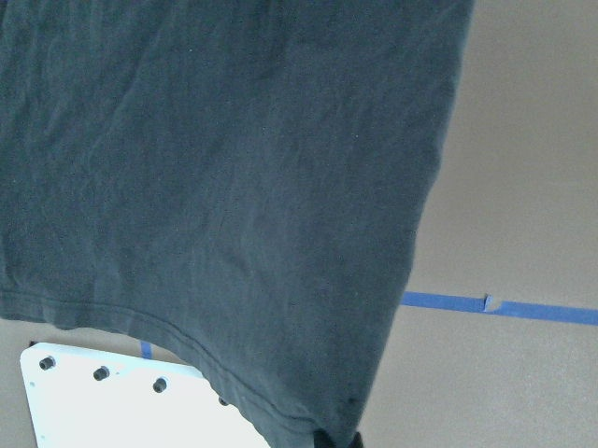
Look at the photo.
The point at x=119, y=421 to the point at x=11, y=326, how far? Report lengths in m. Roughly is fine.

0.14

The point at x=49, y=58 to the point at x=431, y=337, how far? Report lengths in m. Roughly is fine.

0.35

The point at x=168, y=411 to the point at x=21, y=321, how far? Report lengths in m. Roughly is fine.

0.17

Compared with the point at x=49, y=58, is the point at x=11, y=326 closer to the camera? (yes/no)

no

